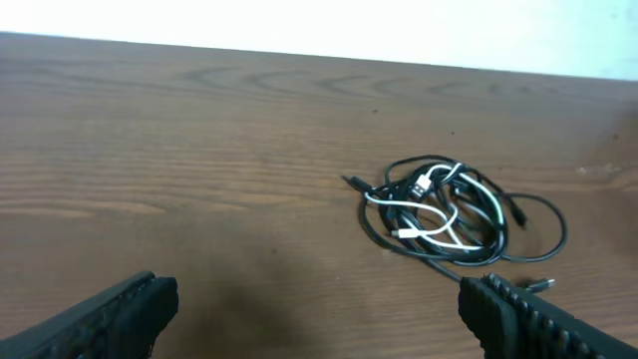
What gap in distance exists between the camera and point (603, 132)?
56.5 centimetres

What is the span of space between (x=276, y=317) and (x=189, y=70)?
38.6 cm

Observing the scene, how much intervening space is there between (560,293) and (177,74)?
53.5 centimetres

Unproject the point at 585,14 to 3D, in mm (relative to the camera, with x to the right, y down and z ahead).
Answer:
(518, -325, 629)

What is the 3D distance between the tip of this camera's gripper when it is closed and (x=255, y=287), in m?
0.185

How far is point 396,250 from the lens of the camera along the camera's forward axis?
314mm

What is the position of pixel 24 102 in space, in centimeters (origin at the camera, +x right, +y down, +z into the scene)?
(-34.4, -9.0, 37.1)

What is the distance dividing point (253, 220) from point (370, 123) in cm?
23.4

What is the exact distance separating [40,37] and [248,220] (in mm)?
454

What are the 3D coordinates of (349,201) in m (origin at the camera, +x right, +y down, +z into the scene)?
(0.030, 0.023, 0.349)

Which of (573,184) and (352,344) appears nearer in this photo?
(352,344)

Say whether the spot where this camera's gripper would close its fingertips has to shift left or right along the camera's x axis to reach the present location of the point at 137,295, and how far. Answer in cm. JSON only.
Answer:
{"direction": "left", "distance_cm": 4.3}

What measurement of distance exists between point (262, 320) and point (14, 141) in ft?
1.043

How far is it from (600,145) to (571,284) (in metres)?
0.340

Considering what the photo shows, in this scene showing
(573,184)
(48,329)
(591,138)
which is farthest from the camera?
(591,138)

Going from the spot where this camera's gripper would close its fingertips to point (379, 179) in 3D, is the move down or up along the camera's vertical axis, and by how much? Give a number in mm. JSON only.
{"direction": "up", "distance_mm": 35}

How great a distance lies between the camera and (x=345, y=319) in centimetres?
25.8

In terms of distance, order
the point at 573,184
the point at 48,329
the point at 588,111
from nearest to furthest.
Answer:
the point at 48,329
the point at 573,184
the point at 588,111

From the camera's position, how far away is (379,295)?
0.911ft

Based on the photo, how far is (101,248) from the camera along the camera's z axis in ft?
0.866

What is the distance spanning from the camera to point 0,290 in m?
0.230

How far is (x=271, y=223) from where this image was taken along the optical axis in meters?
0.312

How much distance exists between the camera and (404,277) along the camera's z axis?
29.5 cm

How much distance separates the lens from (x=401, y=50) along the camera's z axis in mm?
604

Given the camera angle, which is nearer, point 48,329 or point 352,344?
point 48,329

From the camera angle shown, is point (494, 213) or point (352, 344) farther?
point (494, 213)

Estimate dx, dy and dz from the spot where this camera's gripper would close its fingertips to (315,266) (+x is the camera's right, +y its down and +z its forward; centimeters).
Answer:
(-0.5, 4.3, 19.2)
